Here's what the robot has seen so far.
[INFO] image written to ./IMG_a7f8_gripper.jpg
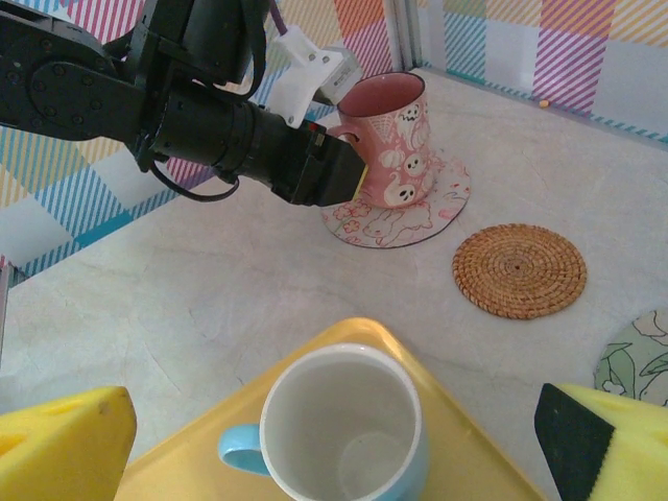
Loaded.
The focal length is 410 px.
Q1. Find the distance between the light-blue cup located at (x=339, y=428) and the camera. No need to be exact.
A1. about 28 cm

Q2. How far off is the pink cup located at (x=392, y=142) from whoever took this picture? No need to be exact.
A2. about 39 cm

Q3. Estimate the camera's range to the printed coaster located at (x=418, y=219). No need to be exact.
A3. about 44 cm

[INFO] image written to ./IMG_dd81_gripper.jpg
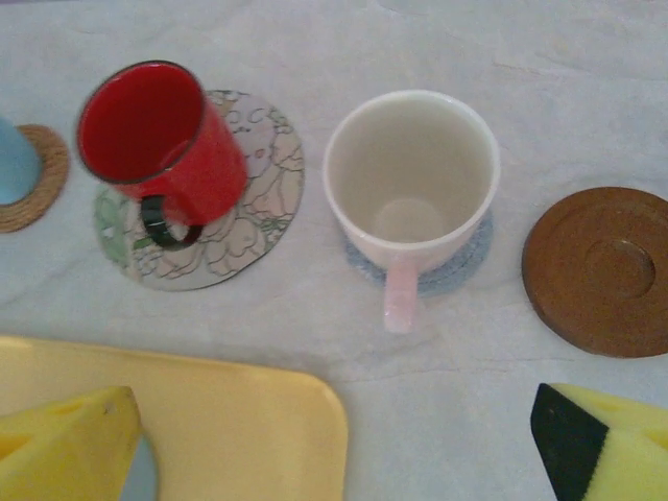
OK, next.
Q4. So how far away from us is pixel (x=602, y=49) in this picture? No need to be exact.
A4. about 31 cm

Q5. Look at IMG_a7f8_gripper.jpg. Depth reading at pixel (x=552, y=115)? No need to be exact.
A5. about 50 cm

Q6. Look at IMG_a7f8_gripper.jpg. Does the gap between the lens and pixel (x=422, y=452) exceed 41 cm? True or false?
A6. false

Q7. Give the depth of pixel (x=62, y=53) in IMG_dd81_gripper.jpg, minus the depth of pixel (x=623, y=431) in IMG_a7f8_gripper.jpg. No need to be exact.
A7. 35 cm

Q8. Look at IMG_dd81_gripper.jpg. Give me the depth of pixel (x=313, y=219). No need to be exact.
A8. about 31 cm

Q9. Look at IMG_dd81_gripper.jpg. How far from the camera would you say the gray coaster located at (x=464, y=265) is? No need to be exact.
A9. about 28 cm

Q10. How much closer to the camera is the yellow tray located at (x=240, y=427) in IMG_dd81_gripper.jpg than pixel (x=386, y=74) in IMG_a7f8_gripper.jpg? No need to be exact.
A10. 15 cm

